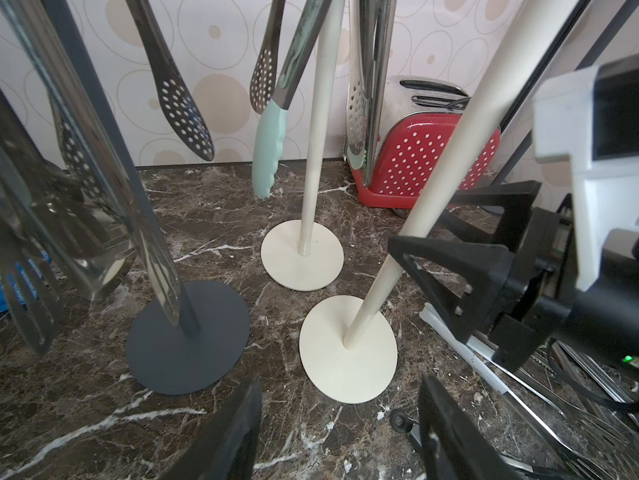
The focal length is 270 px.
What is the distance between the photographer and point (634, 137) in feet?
0.291

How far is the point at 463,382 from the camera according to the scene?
36.3cm

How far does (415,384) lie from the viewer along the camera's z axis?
35.3 cm

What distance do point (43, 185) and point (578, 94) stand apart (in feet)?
0.813

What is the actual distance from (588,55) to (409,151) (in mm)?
346

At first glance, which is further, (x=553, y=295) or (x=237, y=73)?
(x=237, y=73)

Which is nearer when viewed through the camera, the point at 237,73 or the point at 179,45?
the point at 179,45

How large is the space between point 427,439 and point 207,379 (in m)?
0.304

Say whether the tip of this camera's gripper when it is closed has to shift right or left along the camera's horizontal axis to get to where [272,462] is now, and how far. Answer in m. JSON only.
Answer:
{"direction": "left", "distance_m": 0.055}

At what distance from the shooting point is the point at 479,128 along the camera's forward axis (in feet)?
0.455

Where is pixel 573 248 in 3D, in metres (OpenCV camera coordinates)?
(0.140, 0.004, 0.136)

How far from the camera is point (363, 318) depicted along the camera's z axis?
0.303 m

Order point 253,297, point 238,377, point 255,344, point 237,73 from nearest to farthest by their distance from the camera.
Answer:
1. point 238,377
2. point 255,344
3. point 253,297
4. point 237,73

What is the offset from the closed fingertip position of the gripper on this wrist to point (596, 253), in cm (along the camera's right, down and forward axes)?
(11.9, -4.5, 1.8)

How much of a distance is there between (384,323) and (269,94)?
318 millimetres

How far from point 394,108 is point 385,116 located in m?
0.020

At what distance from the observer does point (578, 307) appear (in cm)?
13.0

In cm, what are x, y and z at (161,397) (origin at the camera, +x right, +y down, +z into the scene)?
(-17.2, 16.3, 31.0)

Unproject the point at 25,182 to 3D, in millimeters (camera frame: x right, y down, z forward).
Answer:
(-141, -26, 140)

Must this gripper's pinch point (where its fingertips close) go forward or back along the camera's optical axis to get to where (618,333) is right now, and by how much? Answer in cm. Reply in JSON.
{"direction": "forward", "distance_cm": 2.7}

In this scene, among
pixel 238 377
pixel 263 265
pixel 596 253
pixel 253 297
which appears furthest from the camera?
pixel 263 265

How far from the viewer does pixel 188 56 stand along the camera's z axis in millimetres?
460

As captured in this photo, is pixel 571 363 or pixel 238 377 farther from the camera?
pixel 571 363

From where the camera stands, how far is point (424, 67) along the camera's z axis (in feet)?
1.947

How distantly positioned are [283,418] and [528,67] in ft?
1.173

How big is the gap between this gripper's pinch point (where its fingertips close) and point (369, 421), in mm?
278

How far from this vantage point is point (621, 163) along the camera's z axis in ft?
0.308
